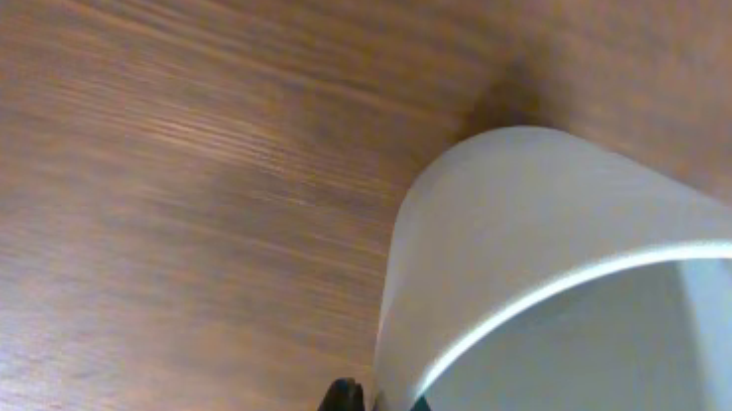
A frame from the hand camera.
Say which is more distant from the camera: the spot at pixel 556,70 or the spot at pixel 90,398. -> The spot at pixel 90,398.
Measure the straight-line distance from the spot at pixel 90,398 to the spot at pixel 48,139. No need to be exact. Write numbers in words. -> Eight centimetres.
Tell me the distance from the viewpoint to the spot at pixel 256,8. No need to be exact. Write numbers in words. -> Fifteen centimetres.
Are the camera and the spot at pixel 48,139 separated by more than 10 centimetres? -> Yes.
